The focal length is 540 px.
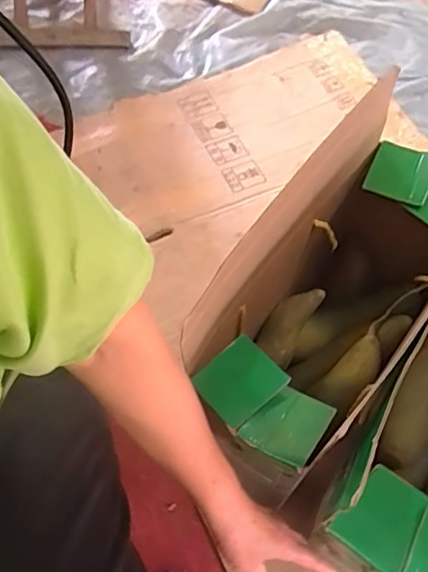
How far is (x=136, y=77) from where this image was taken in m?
1.141

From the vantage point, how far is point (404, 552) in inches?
16.26

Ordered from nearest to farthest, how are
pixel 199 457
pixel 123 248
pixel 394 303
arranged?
1. pixel 123 248
2. pixel 199 457
3. pixel 394 303

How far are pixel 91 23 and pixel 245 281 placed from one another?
2.822ft

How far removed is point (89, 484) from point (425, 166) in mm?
484

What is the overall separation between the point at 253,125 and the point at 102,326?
32.01 inches

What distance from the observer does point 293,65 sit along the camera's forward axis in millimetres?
1144

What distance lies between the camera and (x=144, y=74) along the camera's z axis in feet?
3.730

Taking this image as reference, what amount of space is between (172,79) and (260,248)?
726 mm

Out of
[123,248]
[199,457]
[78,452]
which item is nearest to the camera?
[123,248]

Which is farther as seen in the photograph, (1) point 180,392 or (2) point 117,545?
(1) point 180,392

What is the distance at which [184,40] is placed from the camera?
3.959ft

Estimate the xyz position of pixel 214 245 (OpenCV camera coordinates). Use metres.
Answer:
(-0.004, -0.056, 0.909)

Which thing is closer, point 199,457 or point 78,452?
point 78,452

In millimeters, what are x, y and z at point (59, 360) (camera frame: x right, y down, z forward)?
(-93, 46, 310)

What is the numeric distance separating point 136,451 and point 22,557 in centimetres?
38.3

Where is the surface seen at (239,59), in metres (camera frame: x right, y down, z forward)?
(0.041, -0.413, 1.163)

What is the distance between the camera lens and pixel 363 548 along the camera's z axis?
420 mm

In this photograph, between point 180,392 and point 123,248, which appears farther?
point 180,392

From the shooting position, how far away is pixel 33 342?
250 millimetres

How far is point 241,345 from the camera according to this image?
20.11 inches

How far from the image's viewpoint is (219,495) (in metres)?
0.429

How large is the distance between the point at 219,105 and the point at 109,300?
84.3 centimetres
